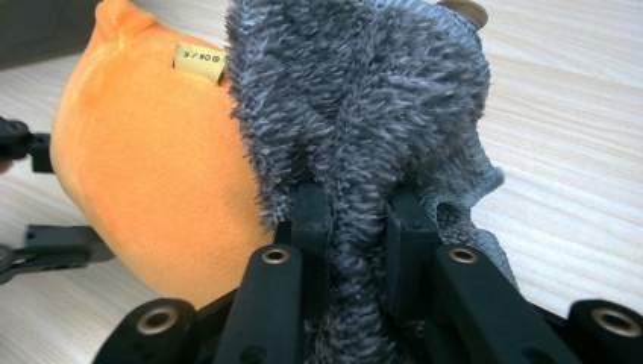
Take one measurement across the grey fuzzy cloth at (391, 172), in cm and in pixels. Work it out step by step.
Physical size ≈ 7.3 cm
Edges: (260, 189), (489, 160)
Size in the image = √((489 − 260)² + (189 − 160)²) = 231 px
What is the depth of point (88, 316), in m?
0.189
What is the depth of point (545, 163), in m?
0.212
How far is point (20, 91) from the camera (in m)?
0.290
